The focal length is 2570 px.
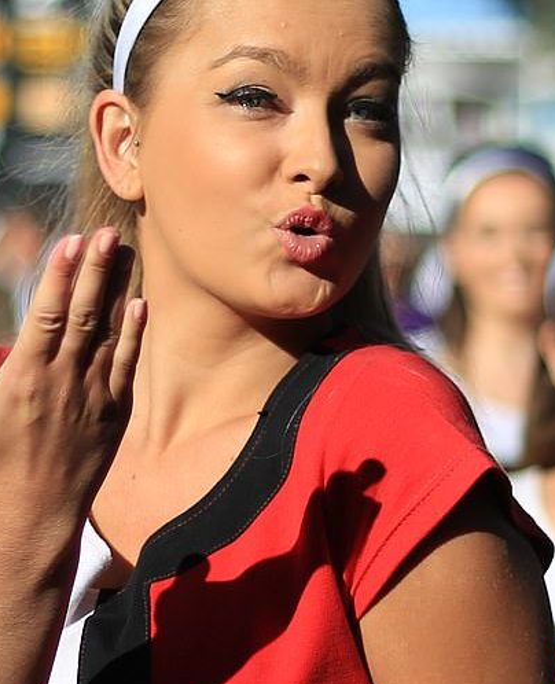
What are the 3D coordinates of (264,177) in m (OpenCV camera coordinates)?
(-0.01, -0.12, 1.85)

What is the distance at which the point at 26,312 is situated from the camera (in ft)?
5.68

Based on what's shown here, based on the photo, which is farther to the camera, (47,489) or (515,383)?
(515,383)

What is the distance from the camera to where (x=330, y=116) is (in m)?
1.87

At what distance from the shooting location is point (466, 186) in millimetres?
6549

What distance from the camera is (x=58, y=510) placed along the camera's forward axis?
1696mm

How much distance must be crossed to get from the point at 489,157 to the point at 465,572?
495 centimetres

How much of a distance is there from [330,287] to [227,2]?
0.73 ft

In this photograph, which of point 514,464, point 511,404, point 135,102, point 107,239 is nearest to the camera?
point 107,239

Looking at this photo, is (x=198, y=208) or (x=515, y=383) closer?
(x=198, y=208)

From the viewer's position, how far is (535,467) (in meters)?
3.64

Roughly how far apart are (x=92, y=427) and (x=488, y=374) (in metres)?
4.39

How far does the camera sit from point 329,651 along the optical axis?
174cm

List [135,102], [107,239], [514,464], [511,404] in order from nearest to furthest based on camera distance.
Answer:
[107,239] < [135,102] < [514,464] < [511,404]

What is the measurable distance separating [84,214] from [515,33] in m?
27.6

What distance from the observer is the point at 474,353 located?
6.16m

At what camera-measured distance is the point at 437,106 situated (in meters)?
3.06

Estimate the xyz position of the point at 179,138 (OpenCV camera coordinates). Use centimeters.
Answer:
(-7, -15, 190)

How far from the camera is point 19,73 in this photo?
20.2 metres

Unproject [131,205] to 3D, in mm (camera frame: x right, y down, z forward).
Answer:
(-116, -109, 2073)

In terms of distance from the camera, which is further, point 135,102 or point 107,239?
point 135,102

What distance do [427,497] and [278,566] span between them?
0.40 feet

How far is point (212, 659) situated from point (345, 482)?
0.15 m
